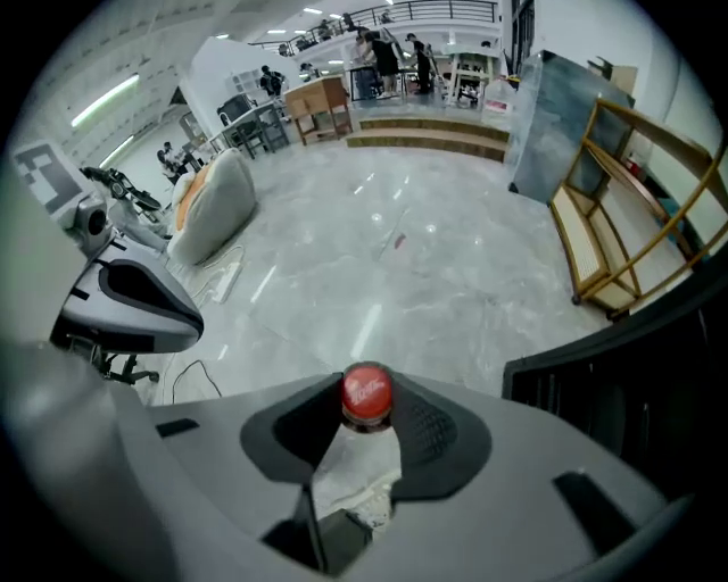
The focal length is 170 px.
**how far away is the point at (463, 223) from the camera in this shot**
69.8 centimetres

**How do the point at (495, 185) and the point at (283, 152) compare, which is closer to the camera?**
the point at (495, 185)

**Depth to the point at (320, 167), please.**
130.7 centimetres

